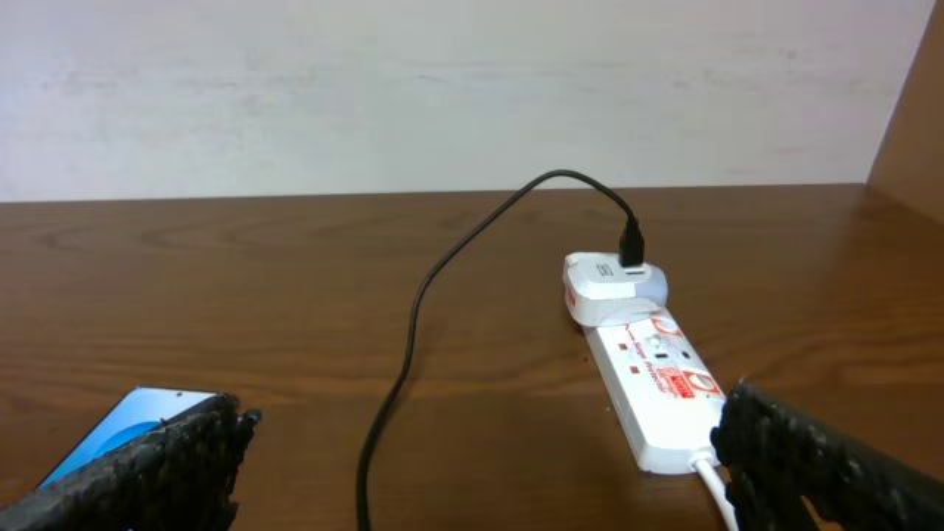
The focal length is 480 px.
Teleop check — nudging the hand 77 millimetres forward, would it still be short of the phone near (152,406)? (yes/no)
yes
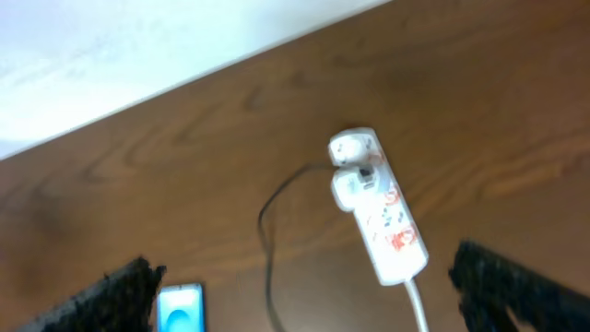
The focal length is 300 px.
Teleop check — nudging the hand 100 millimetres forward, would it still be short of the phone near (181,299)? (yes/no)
yes
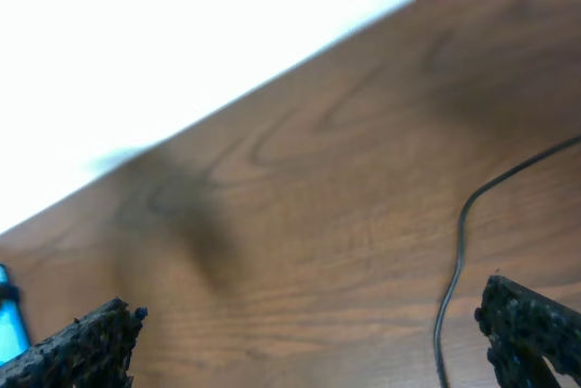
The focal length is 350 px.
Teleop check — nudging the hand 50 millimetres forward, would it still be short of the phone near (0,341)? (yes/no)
yes
